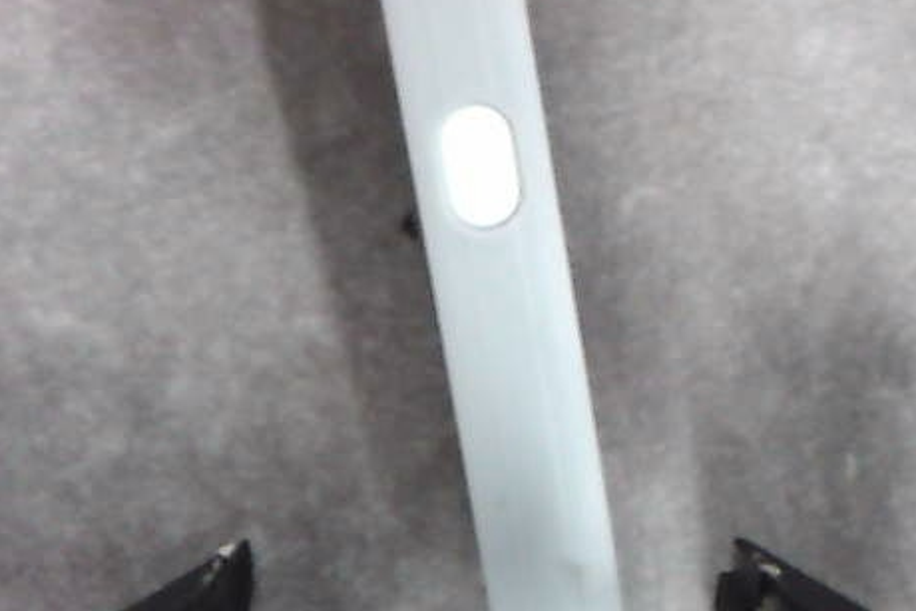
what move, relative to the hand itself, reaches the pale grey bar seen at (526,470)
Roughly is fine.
1 cm right, 2 cm up, 0 cm back
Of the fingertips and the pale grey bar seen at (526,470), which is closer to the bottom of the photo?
the fingertips
